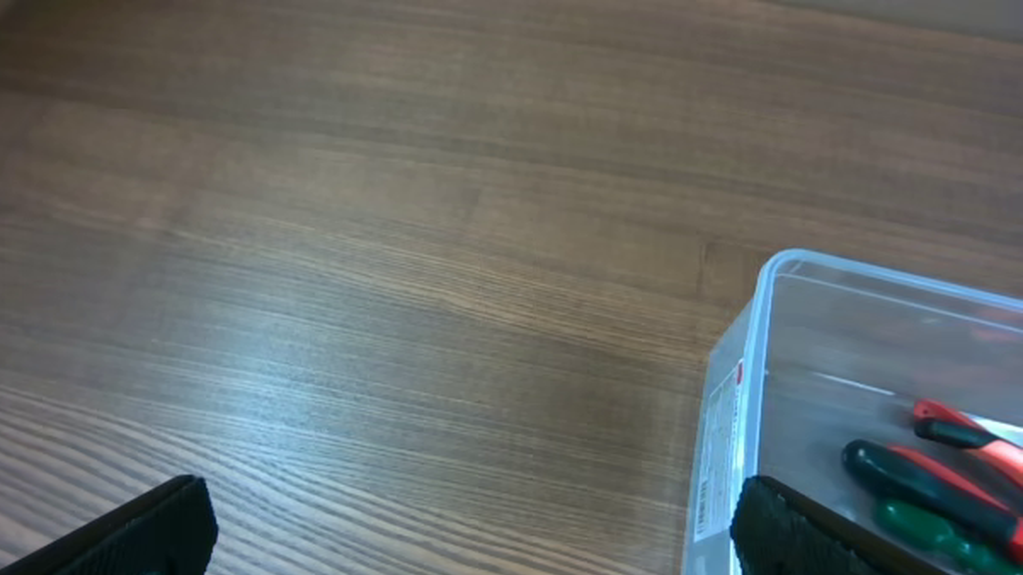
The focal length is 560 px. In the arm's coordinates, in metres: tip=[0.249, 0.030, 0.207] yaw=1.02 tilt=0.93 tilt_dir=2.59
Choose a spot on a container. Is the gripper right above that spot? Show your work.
Container: pixel (855, 339)
Spot straight below the gripper: (476, 563)
Gap right in the picture: about 0.206 m
Gap up in the picture: about 0.109 m
Picture right, in the arm's axes = (cos(yaw), sin(yaw)) = (cos(1.02), sin(1.02)) = (0.523, 0.852)
Picture up, in the arm's axes = (-sin(yaw), cos(yaw)) = (-0.852, 0.523)
Move = gap right * picture right + gap up * picture up = 0.206 * (0.523, 0.852) + 0.109 * (-0.852, 0.523) = (0.015, 0.233) m
Target = tip + move = (0.249, 0.030) + (0.015, 0.233) = (0.264, 0.263) m
Distance to move = sqrt(0.015^2 + 0.233^2) = 0.233 m
Lined up (within 0.02 m)? 0.233 >= 0.02, so no
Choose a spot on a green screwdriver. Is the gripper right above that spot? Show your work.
Green screwdriver: pixel (923, 528)
Spot straight below the gripper: (476, 563)
Gap right in the picture: about 0.235 m
Gap up in the picture: about 0.017 m
Picture right, in the arm's axes = (cos(yaw), sin(yaw)) = (cos(1.02), sin(1.02)) = (0.523, 0.852)
Picture up, in the arm's axes = (-sin(yaw), cos(yaw)) = (-0.852, 0.523)
Move = gap right * picture right + gap up * picture up = 0.235 * (0.523, 0.852) + 0.017 * (-0.852, 0.523) = (0.108, 0.209) m
Target = tip + move = (0.249, 0.030) + (0.108, 0.209) = (0.357, 0.239) m
Distance to move = sqrt(0.108^2 + 0.209^2) = 0.235 m
Lined up (within 0.02 m)? 0.235 >= 0.02, so no
